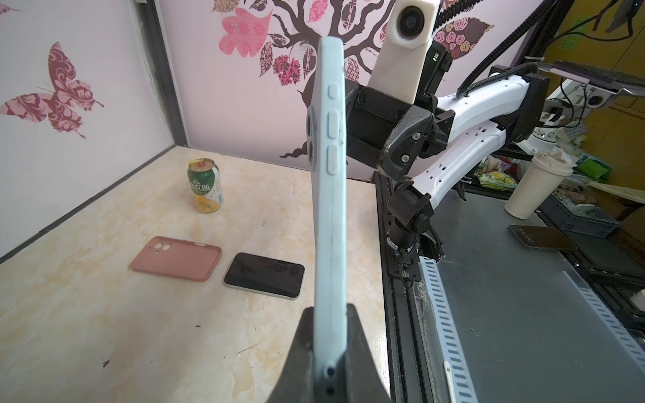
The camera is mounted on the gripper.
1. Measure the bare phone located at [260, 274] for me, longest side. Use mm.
approximately 147 mm
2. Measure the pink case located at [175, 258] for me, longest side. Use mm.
approximately 157 mm
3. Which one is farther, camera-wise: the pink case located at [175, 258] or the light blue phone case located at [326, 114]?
the pink case
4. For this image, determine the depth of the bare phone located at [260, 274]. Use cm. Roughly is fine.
approximately 45 cm
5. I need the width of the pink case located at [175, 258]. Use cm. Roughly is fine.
approximately 8 cm
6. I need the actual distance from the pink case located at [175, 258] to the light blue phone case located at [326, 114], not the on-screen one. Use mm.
approximately 500 mm
